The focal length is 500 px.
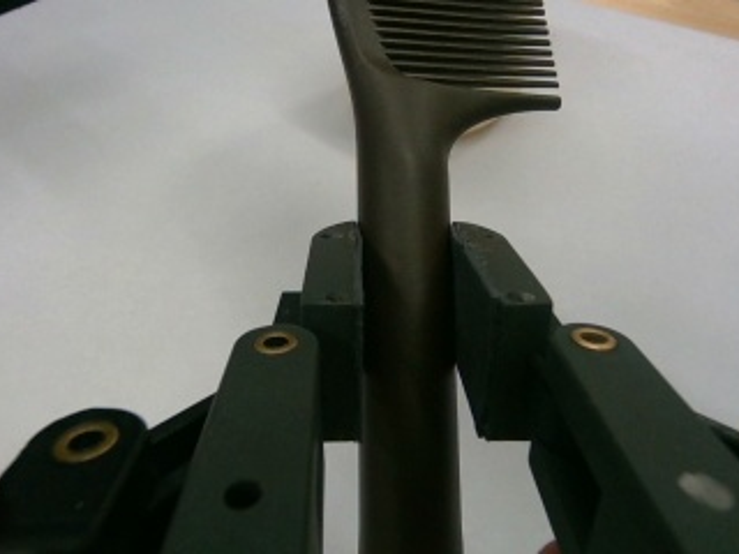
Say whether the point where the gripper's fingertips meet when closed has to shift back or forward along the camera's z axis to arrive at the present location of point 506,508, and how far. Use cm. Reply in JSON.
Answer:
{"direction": "forward", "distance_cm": 5.1}

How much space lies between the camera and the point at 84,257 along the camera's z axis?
25.5 centimetres

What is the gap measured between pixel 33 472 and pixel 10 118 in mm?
386

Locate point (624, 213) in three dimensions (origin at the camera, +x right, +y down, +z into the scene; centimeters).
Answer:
(12.0, -3.0, 23.7)

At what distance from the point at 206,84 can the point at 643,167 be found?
280 mm

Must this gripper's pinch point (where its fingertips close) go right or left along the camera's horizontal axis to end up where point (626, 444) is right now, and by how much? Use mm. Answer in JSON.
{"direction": "right", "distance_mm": 17}

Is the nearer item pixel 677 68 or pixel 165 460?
pixel 165 460

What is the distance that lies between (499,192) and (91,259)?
0.686ft

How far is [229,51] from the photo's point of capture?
1.221ft

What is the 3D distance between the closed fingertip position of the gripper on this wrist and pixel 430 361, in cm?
2.9

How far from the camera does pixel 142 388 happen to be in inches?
8.04

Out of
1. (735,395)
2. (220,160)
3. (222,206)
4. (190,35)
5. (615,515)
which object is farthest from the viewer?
(190,35)

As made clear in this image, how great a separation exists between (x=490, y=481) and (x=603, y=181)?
0.162m

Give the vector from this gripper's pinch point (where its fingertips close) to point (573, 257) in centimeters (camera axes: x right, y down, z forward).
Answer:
(8.2, -1.5, 11.1)

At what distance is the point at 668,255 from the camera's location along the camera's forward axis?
219 millimetres

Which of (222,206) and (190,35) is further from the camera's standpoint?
(190,35)

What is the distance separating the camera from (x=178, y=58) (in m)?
0.373

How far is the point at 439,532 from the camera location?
8.4 cm

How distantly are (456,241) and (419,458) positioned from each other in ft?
0.123

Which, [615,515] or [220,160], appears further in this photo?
[220,160]

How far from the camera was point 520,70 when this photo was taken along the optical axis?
0.096 metres

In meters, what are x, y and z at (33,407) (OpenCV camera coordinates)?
(-0.138, 0.054, 0.204)

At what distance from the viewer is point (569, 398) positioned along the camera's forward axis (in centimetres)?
6.1

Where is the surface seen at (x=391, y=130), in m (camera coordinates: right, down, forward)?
(0.004, -0.026, 0.089)

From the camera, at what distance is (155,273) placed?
242 mm

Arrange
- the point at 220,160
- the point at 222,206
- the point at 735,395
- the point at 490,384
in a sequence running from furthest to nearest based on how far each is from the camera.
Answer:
the point at 220,160 > the point at 222,206 > the point at 735,395 > the point at 490,384

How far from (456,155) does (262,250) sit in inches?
4.59
